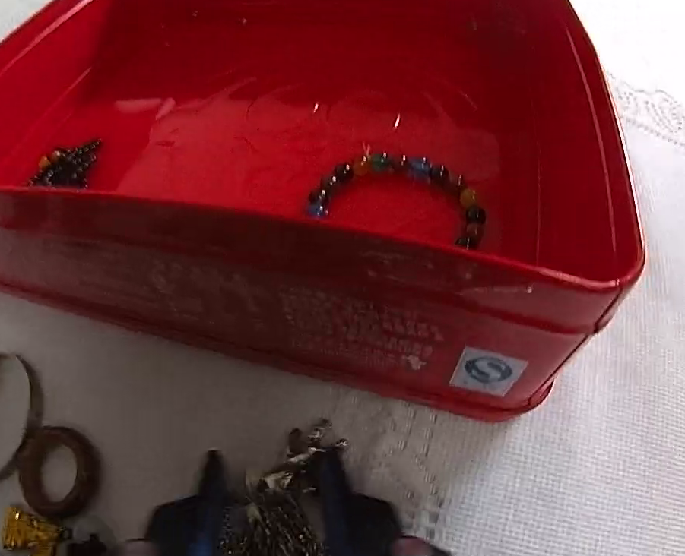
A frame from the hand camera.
Checking the spot at x=154, y=115 against the spot at x=201, y=235, the one with less depth is the spot at x=201, y=235.
Checking the spot at x=331, y=200 against the spot at x=95, y=62, the one with less depth is the spot at x=331, y=200.
Checking the spot at x=284, y=139 against the spot at x=490, y=26, the one with less depth is the spot at x=284, y=139.
Along the camera's viewing axis, the spot at x=612, y=52 is twenty-five centimetres out.
distance from the spot at x=612, y=52 to the spot at x=284, y=139 is roughly twenty-four centimetres
From the spot at x=201, y=235 to the spot at x=331, y=200 it is nine centimetres.
